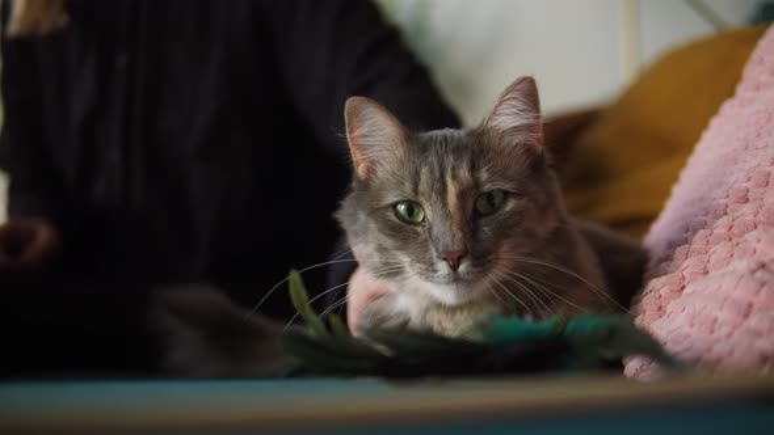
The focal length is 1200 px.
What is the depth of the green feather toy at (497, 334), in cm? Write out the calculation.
Opposite edges: (285, 344), (676, 357)
Actual size ≈ 15.3 cm
Size in the image = √((676 − 285)² + (357 − 344)²) = 391 px
Distance = focal length × actual size / size in the image = 1200 × 15.3 / 391 = 47.0 cm
